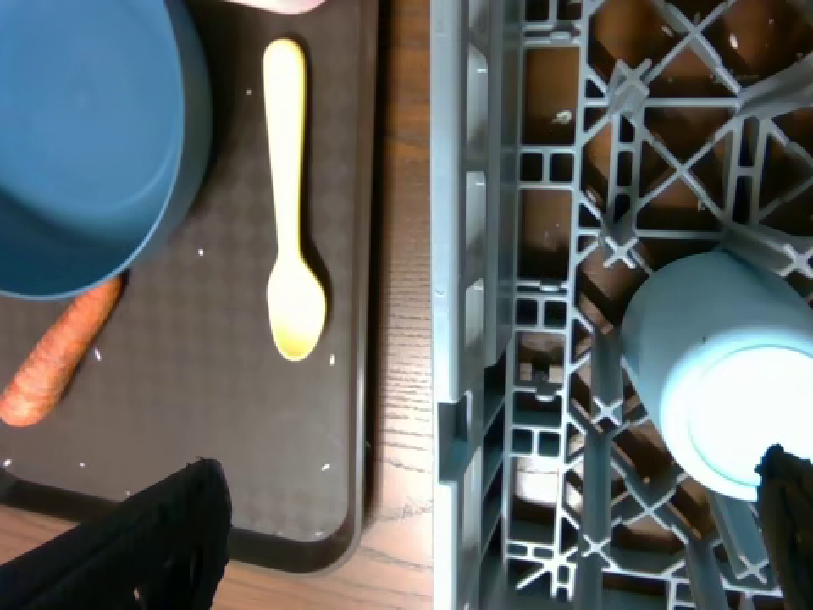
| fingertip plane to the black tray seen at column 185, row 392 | 202 millimeters |
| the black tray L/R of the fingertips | left |
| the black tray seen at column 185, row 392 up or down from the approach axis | down |
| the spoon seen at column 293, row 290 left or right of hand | left |
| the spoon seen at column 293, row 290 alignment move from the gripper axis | 101 millimeters left, then 43 millimeters down |
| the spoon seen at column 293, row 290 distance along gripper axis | 194 millimeters |
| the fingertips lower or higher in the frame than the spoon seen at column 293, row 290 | lower |
